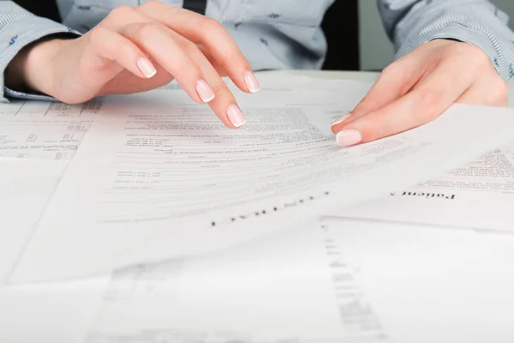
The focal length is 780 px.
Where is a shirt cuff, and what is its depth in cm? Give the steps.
Location: (470, 39)
Edges: (402, 45), (511, 53)
Span in pixels = sqrt((511 - 402)**2 + (53 - 45)**2) = 109 px
Actual span ~ 9.5 cm
Depth = focal length * actual span / span in pixels = 780 * 9.5 / 109 = 68.0 cm
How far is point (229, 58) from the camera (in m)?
0.56
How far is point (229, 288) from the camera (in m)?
0.41
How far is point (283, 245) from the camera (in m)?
0.44
